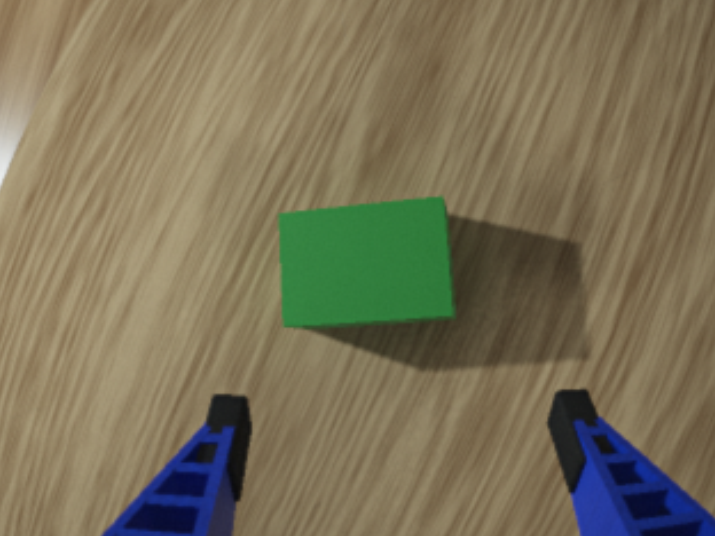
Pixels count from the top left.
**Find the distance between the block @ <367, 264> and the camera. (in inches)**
~7.0 in

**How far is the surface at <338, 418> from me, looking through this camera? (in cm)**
~19.9 cm

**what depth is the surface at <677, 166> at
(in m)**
~0.186 m

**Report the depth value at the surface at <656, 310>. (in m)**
~0.182 m

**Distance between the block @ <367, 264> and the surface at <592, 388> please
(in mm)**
~81 mm

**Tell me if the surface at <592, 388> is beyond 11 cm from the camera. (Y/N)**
Y

